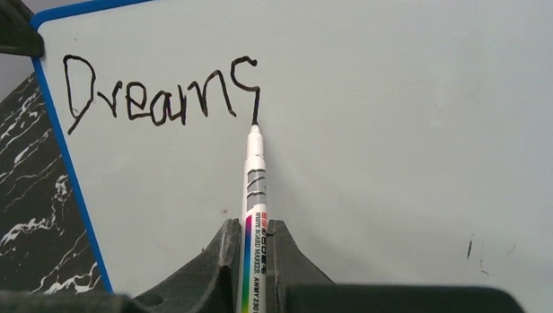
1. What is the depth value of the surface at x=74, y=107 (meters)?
Somewhere near 0.240m.
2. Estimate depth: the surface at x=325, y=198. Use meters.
The depth is 0.208m.
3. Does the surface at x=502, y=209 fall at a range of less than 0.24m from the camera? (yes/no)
yes
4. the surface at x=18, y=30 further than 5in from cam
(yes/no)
yes
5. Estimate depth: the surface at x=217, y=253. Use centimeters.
Around 10.4cm.
